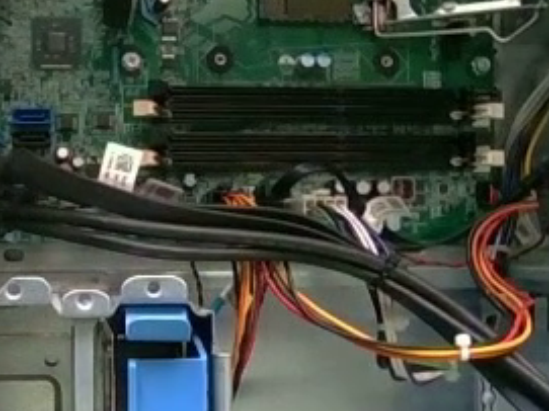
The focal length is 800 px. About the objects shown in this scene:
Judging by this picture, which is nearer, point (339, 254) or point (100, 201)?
point (100, 201)

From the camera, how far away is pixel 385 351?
285mm

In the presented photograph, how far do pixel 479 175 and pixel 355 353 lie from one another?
0.322 feet

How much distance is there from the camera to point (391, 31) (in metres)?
0.376

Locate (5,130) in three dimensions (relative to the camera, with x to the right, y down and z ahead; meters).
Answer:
(-0.115, -0.033, 0.332)

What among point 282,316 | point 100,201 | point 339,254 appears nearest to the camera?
point 100,201

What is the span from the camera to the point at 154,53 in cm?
35.1

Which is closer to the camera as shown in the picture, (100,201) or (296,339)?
(100,201)

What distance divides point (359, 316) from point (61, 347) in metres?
0.138

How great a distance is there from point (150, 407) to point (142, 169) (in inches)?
5.93

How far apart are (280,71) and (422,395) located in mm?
165

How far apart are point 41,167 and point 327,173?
0.130 meters

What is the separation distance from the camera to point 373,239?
0.322 meters

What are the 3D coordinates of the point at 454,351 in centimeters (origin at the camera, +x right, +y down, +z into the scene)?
(6.0, 5.0, 28.3)

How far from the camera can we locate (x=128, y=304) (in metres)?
0.205

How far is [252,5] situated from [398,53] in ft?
0.226

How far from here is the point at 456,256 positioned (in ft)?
1.243

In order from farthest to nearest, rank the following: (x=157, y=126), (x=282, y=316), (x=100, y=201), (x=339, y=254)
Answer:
(x=282, y=316) → (x=157, y=126) → (x=339, y=254) → (x=100, y=201)

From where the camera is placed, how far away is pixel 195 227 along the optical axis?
0.280 m

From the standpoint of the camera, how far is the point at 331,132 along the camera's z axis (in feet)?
1.187

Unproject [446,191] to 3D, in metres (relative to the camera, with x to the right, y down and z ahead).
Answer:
(0.075, -0.006, 0.380)

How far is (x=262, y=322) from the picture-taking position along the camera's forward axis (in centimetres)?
37.4
